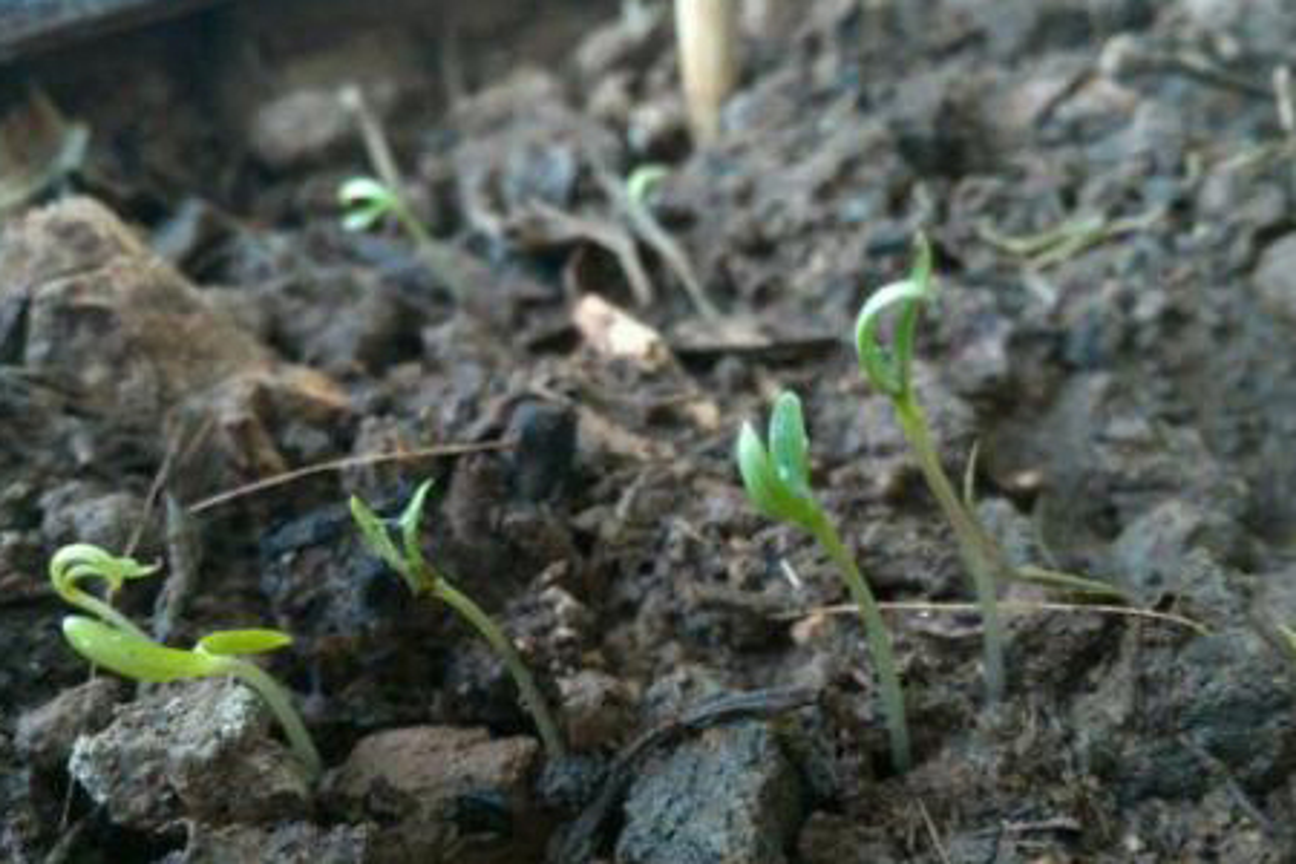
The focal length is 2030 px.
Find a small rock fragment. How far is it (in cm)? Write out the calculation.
Position in the image: (191, 761)
Edge pixels: (73, 756), (298, 767)
Span in pixels = sqrt((298 - 73)^2 + (767 - 756)^2) = 225 px
Real span: about 1.7 cm
Depth = focal length * real span / span in pixels = 2030 * 1.7 / 225 = 15.3 cm
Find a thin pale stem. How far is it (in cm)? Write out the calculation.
Position in the image: (966, 540)
Edge pixels: (911, 393), (1000, 695)
Span in pixels = sqrt((1000 - 911)^2 + (695 - 393)^2) = 315 px
Real span: about 2.5 cm
Depth = focal length * real span / span in pixels = 2030 * 2.5 / 315 = 16.1 cm
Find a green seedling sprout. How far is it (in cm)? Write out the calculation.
Position in the image: (920, 439)
Edge pixels: (879, 289), (1000, 692)
Span in pixels = sqrt((1000 - 879)^2 + (692 - 289)^2) = 421 px
Real span: about 3.2 cm
Depth = focal length * real span / span in pixels = 2030 * 3.2 / 421 = 15.4 cm
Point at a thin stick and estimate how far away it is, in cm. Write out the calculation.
Position in the image: (1006, 606)
Edge pixels: (776, 617), (1208, 629)
Span in pixels = sqrt((1208 - 776)^2 + (629 - 617)^2) = 432 px
Real span: about 3.6 cm
Depth = focal length * real span / span in pixels = 2030 * 3.6 / 432 = 16.9 cm
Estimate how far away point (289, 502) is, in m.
0.182
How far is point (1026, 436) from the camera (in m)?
0.201
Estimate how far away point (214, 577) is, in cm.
17.6
